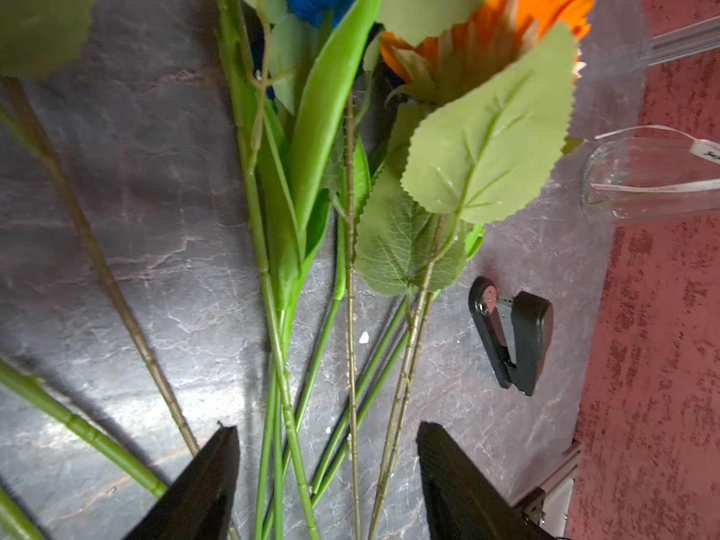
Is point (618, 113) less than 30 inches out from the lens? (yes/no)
yes
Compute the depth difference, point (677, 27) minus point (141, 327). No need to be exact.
18 inches
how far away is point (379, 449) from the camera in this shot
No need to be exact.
10 inches
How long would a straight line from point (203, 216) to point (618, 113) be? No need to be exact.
26 inches
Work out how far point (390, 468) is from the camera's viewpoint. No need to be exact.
10 inches
